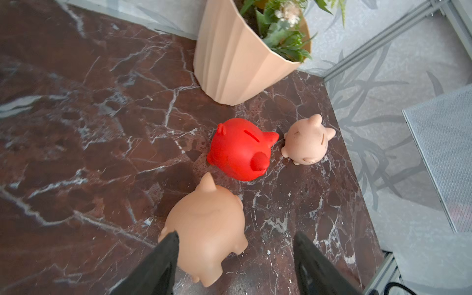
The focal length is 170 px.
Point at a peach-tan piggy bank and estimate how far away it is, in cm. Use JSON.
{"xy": [306, 142], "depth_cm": 40.0}
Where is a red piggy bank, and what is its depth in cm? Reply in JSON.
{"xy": [240, 149], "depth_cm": 27.3}
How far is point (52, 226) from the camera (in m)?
0.203
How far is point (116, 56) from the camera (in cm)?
29.9
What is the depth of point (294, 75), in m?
0.617
